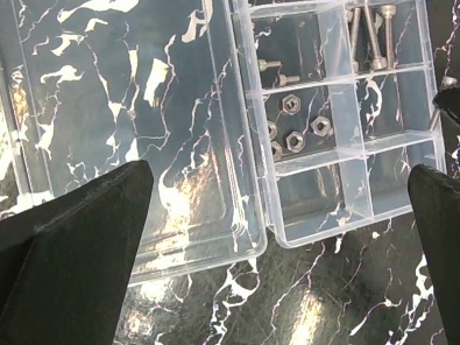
In the left-right direction, the screw seen at [379, 63] is displaced from the claw by 7.0 cm right.
Projected onto the approach axis, the distance from the fingertips to the screw seen at [379, 63] comes to 16.9 cm.
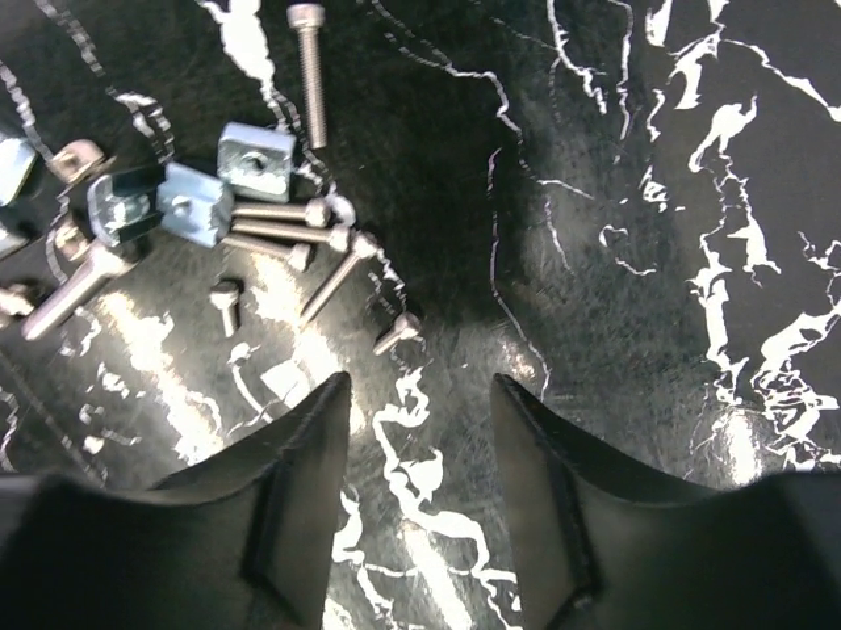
In the left-right direction, the small screw seen at [226, 292] is displaced from the claw by 6.1 cm left.
Projected onto the approach axis, the distance from the fingertips to the long screw seen at [337, 236] comes to 3.6 cm.
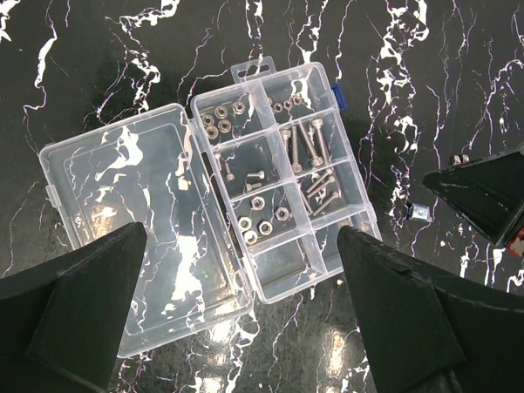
In the left-right direction, the lid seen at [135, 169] is displaced from the claw by 10.4 cm left.
Projected onto the approach axis, the distance from the fingertips to the small screw seen at [335, 195] comes to 14.9 cm.
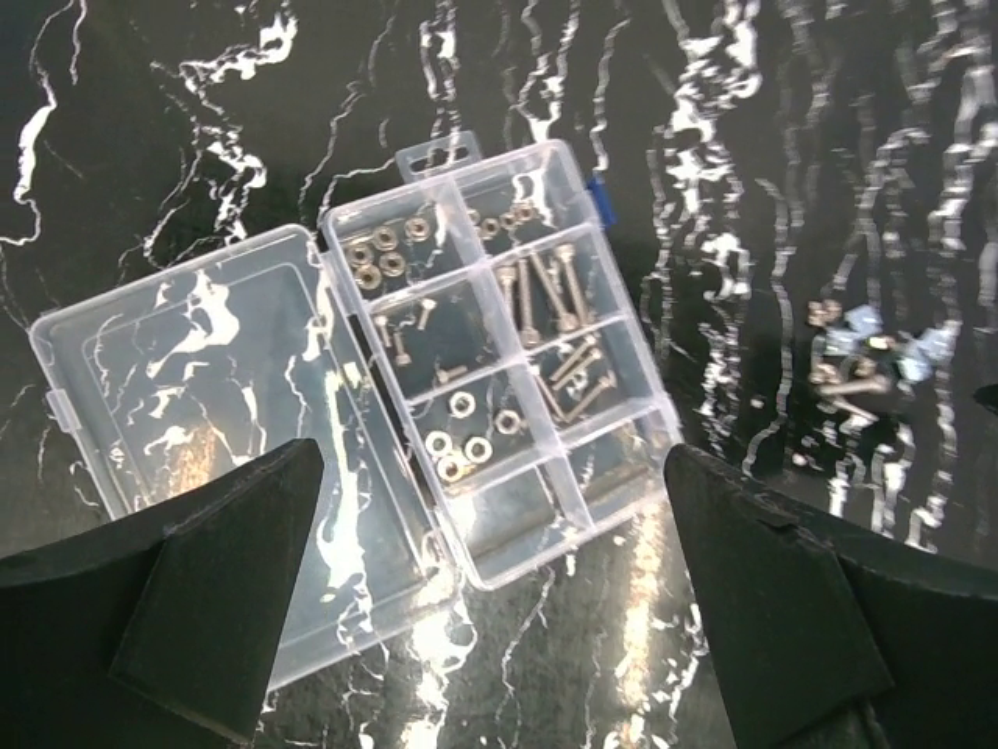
In the left-right direction, the small screw seen at [428, 305] is displaced from the claw by 3.9 cm left.
Projected onto the approach axis, the distance from the fingertips to the lid seen at [189, 370] comes to 11.4 cm.
